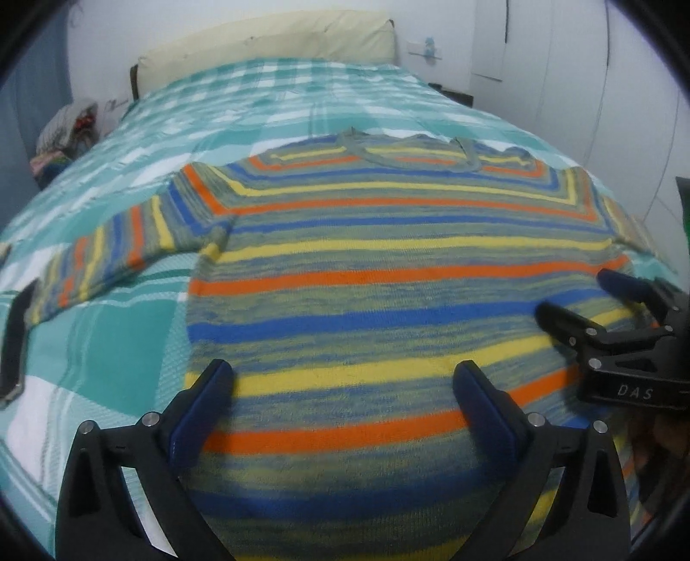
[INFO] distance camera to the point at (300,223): 17.6cm.
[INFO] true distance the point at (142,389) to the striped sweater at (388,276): 14.4cm.
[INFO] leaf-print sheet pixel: No leaf-print sheet in view.
